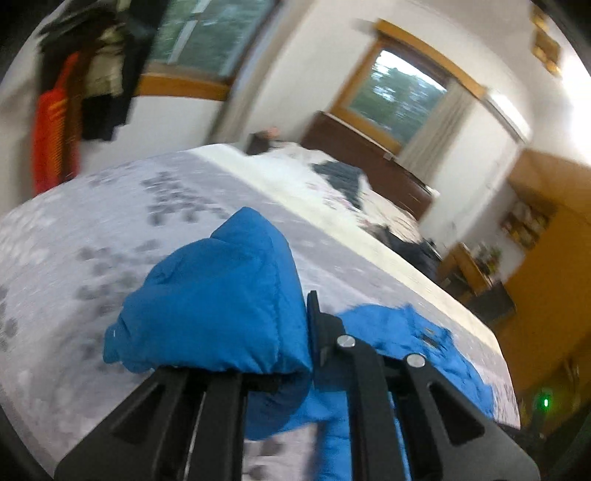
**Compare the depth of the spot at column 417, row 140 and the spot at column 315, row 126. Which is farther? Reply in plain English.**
In this photo, of the spot at column 417, row 140 and the spot at column 315, row 126, the more distant one is the spot at column 315, row 126.

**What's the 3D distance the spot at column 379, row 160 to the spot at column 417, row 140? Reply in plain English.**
Straight-line distance, the spot at column 379, row 160 to the spot at column 417, row 140: 0.55 metres.

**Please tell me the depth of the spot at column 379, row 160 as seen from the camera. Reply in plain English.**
From where the picture was taken, the spot at column 379, row 160 is about 2.48 metres away.

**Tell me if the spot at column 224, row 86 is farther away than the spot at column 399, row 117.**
no

